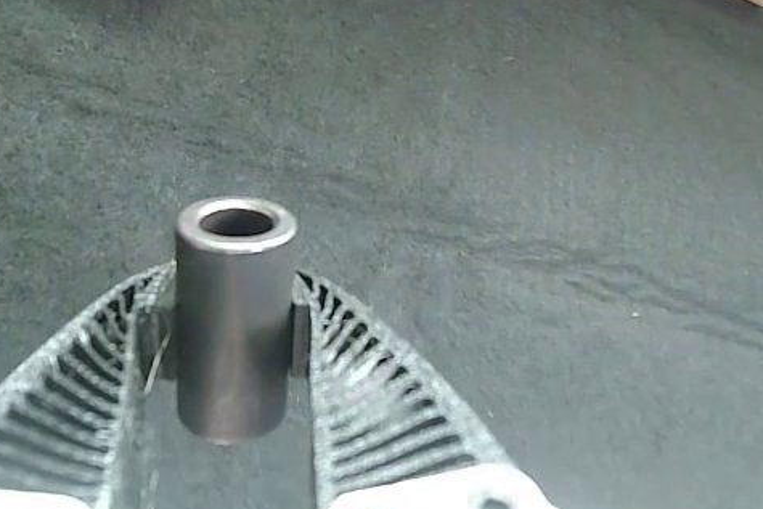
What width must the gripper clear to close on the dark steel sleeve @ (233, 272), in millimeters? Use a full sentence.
The width across the dark steel sleeve @ (233, 272) works out to 19 mm.

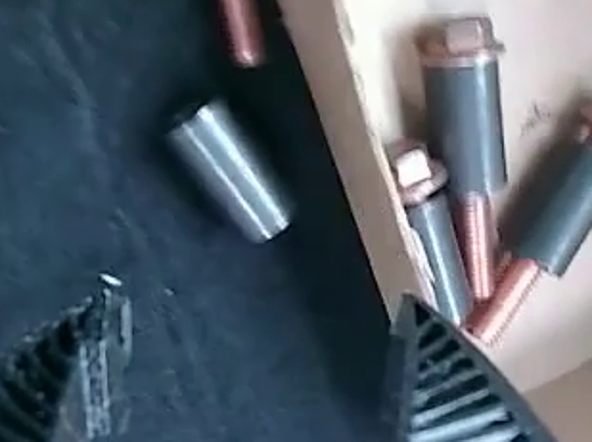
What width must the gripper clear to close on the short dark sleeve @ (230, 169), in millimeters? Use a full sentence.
The width across the short dark sleeve @ (230, 169) works out to 16 mm.

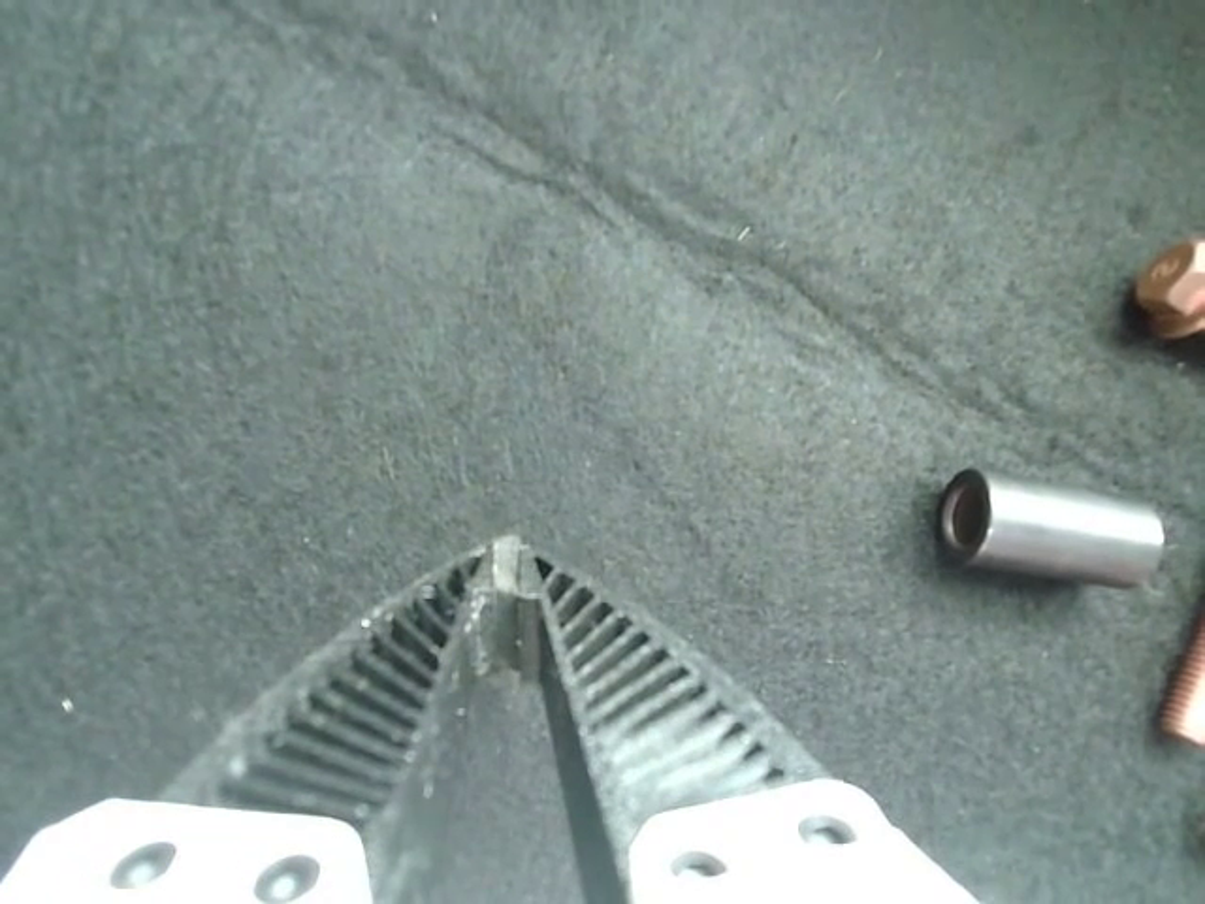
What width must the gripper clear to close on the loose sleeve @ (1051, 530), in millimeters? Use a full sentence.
The width across the loose sleeve @ (1051, 530) works out to 16 mm.

